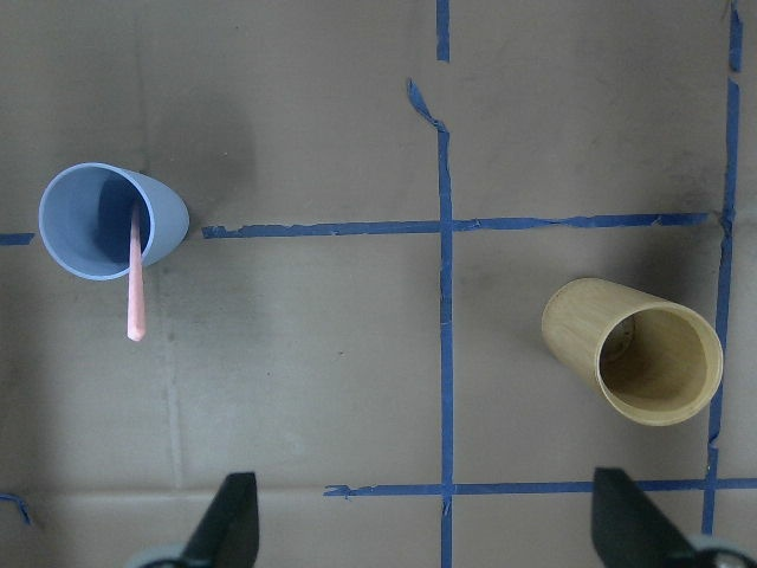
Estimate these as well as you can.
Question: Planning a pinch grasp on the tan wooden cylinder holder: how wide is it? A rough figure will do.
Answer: 3 in

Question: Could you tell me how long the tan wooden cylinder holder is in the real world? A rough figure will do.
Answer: 6 in

